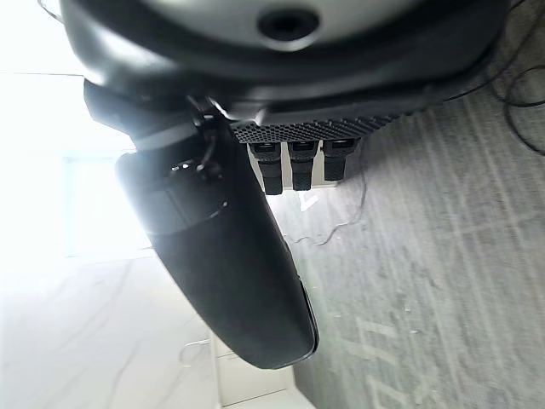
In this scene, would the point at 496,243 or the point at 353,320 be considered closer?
the point at 496,243

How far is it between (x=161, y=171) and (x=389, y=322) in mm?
1199

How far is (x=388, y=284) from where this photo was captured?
104.8 cm

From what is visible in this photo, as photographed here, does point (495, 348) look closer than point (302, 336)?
No

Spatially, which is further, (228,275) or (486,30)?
(228,275)

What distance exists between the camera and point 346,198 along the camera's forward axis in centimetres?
132.1

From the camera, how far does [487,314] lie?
687mm

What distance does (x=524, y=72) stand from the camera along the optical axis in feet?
1.834

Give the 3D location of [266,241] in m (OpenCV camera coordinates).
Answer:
(-0.002, 0.008, 0.070)

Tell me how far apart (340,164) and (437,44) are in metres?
0.116

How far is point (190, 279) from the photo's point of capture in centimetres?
6.8

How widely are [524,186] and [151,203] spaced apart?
0.807 m

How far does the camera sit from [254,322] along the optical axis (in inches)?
3.06

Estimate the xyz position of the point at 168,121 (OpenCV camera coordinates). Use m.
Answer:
(-0.022, -0.019, 0.054)

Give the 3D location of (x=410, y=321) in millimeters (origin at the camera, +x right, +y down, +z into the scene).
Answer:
(505, 397, 943)

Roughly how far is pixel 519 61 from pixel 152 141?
0.835 metres

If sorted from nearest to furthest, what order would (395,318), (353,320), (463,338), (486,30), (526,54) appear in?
(486,30)
(526,54)
(463,338)
(395,318)
(353,320)

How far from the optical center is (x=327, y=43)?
0.145 feet

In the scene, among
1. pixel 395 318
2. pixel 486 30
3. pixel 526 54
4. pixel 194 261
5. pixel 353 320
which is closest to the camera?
pixel 486 30

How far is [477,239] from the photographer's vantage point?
0.703 meters

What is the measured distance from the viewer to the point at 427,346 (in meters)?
0.880

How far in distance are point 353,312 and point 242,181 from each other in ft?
4.560

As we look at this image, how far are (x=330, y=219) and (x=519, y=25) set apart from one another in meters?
1.065
